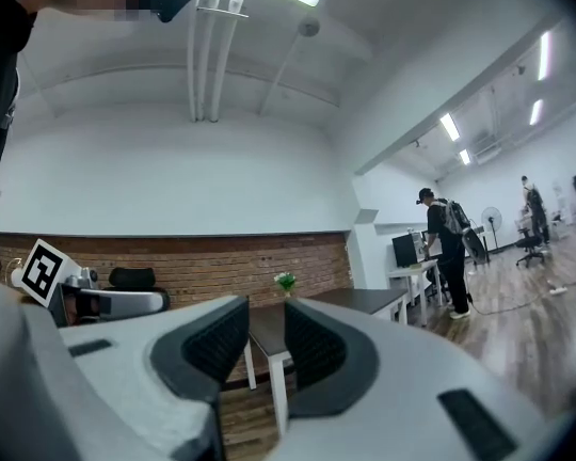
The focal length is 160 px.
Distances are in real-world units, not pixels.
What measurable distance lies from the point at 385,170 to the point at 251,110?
277.2cm

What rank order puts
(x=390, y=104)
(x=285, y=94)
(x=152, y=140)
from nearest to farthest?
(x=152, y=140)
(x=390, y=104)
(x=285, y=94)

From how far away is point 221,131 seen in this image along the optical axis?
4.981ft

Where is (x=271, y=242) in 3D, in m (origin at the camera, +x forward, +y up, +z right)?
(1.622, -0.126, -0.167)

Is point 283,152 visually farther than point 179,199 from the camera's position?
Yes

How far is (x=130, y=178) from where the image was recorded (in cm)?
99.2

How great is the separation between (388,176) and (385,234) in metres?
1.289

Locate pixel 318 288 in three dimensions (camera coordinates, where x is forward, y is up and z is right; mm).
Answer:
(1732, -639, 340)

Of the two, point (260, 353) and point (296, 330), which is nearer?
point (296, 330)

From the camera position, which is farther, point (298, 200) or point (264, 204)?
point (298, 200)

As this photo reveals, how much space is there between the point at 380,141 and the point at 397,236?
5.885 ft

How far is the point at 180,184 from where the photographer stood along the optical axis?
3.964ft

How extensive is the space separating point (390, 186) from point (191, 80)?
3471mm

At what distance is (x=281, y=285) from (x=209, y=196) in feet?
3.294

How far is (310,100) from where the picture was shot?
1831mm

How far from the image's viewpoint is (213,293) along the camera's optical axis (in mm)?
1257

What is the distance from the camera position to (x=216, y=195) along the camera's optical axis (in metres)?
1.335

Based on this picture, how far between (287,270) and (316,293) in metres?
0.429

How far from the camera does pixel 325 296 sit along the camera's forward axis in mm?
1575

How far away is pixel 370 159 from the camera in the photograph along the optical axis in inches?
69.32

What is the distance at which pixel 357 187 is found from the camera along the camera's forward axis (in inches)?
77.18

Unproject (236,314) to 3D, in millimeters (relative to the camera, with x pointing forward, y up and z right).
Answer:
(91, -52, -31)

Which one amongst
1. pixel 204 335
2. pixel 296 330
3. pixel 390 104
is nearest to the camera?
pixel 204 335
